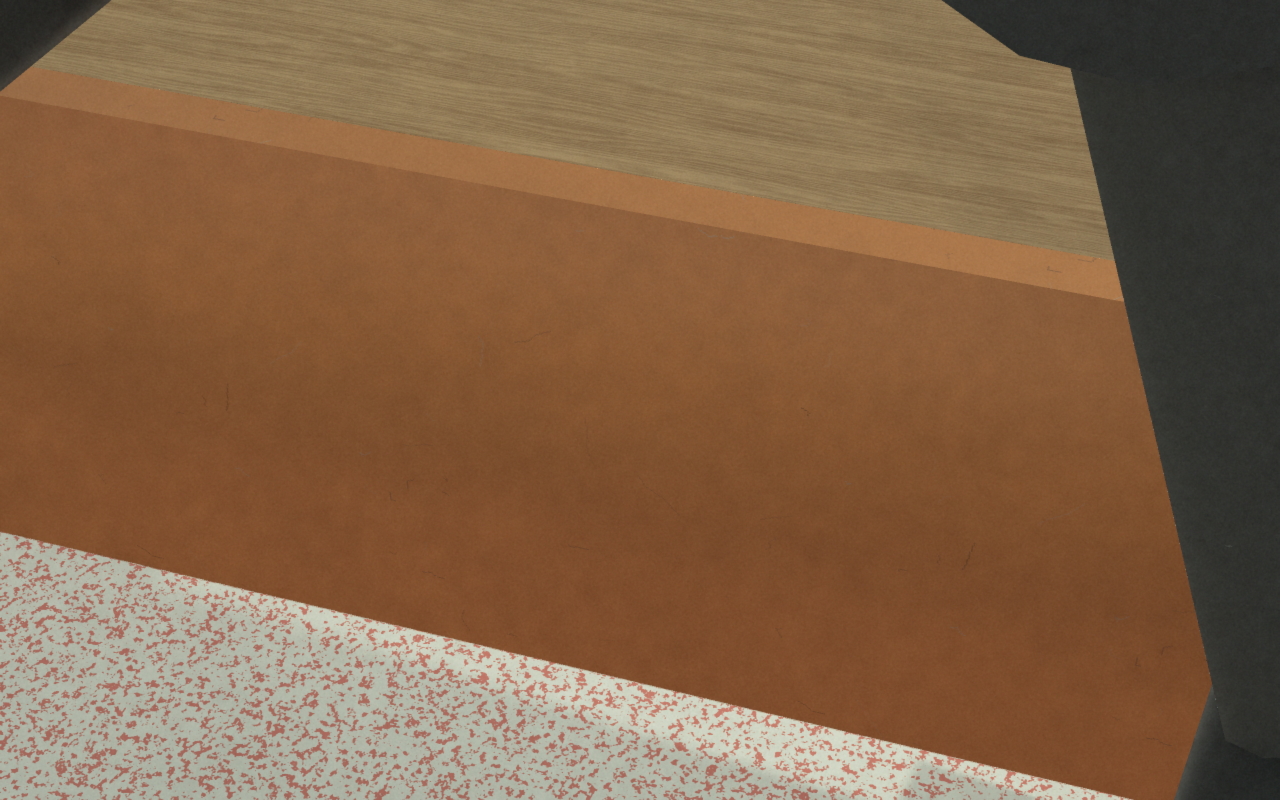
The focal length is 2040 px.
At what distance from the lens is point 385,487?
0.822 meters

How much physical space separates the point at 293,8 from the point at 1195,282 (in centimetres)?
231.9

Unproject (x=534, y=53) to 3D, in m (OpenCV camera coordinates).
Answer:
(-0.130, -0.426, 2.516)

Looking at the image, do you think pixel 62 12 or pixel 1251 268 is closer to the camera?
pixel 1251 268

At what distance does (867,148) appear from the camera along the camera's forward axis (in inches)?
93.13

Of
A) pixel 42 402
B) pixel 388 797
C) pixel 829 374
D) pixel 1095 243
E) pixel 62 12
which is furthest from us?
pixel 1095 243

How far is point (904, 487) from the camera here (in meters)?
0.735

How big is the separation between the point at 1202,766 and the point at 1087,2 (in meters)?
0.221

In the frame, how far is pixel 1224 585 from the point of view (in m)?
0.442

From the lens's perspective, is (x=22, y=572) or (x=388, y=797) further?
(x=22, y=572)

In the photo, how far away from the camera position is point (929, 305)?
26.65 inches

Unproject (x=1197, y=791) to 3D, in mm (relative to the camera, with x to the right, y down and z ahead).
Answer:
(131, 92, 481)

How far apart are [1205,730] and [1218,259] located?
6.62 inches

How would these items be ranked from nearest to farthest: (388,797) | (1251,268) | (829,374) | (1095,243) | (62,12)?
1. (1251,268)
2. (62,12)
3. (388,797)
4. (829,374)
5. (1095,243)

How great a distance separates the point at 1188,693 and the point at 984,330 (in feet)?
0.594

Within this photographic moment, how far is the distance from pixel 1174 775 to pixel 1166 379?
1.367 feet

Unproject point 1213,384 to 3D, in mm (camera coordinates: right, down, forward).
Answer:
(114, -3, 406)

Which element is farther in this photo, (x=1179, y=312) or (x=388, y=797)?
(x=388, y=797)

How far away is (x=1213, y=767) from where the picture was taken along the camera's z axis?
48.3cm

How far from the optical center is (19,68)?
416mm

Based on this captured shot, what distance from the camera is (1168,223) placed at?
0.387 m

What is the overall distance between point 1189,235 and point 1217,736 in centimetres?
15.8

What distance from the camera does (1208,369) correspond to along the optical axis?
1.326 ft
